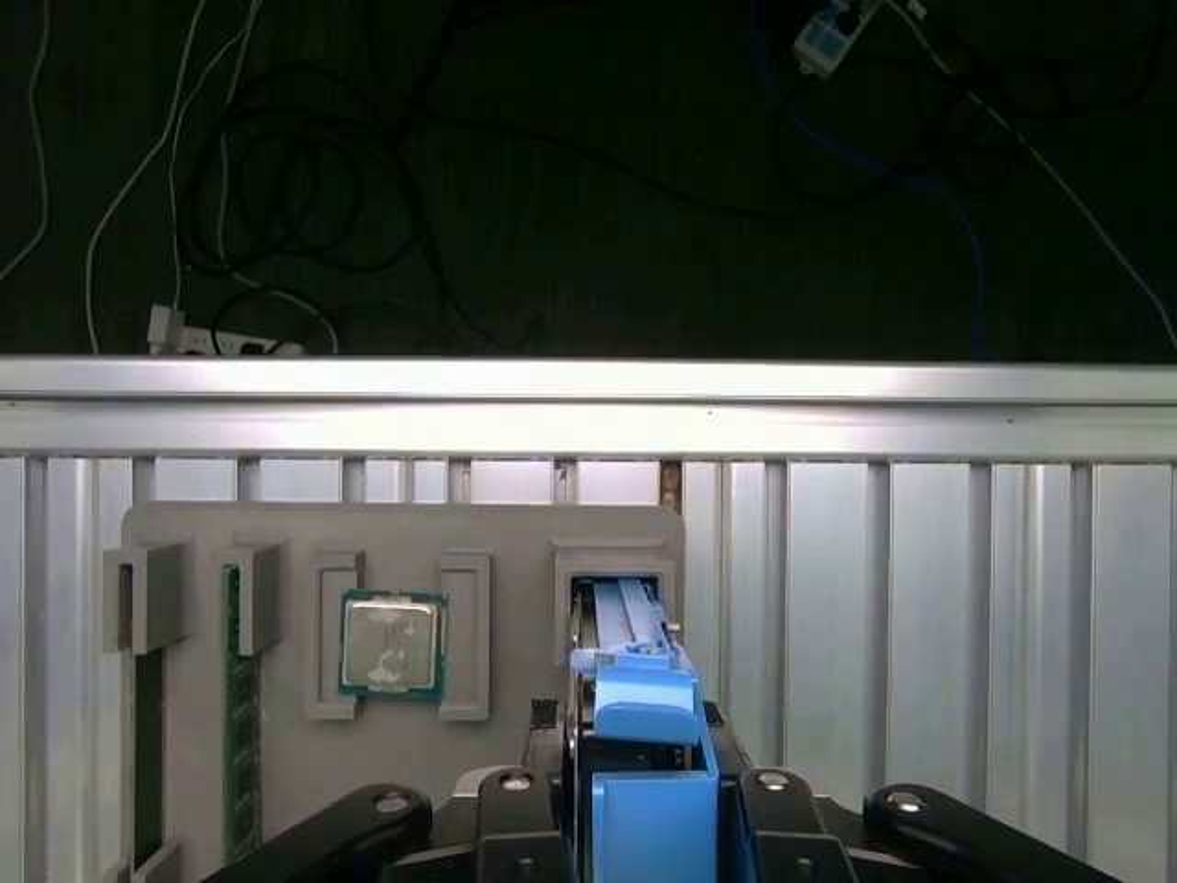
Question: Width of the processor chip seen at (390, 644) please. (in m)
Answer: 0.036 metres

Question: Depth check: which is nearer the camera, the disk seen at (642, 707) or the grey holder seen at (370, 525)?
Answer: the disk

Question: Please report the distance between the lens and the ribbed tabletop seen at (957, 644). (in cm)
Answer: 27.8 centimetres

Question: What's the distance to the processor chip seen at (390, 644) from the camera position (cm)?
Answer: 25.4 centimetres

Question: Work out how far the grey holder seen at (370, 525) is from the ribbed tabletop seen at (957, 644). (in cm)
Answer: 22.7 centimetres

